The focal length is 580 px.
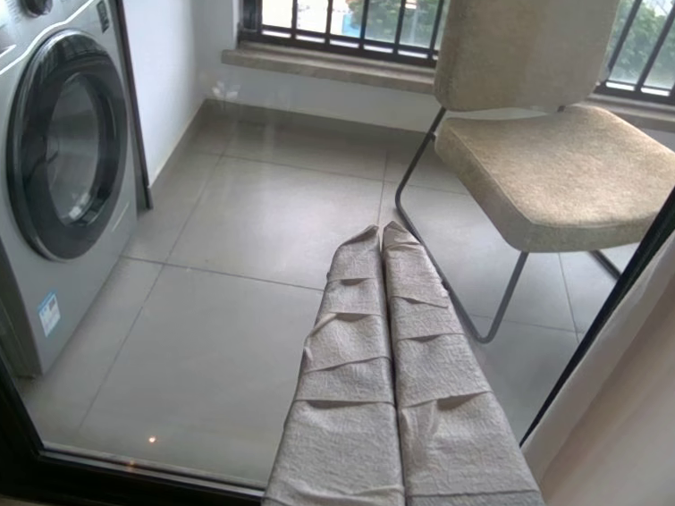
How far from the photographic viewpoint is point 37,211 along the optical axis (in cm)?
108.3

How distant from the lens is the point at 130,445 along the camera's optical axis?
3.958ft

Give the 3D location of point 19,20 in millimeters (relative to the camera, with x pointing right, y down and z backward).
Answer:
(-535, -392, -979)

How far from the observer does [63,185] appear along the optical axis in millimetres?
1176

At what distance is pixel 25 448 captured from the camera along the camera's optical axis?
104.8 cm

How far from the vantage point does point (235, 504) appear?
1061mm

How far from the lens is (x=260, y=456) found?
1191mm

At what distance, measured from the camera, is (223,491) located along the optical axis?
3.488ft

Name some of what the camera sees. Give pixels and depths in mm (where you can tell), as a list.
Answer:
- washing machine (17, 147): 997 mm
- beige chair (544, 156)

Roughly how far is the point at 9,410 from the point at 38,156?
0.461 m

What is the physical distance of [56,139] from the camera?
1.121m

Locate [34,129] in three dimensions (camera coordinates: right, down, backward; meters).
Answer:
(-0.542, -0.221, -1.038)
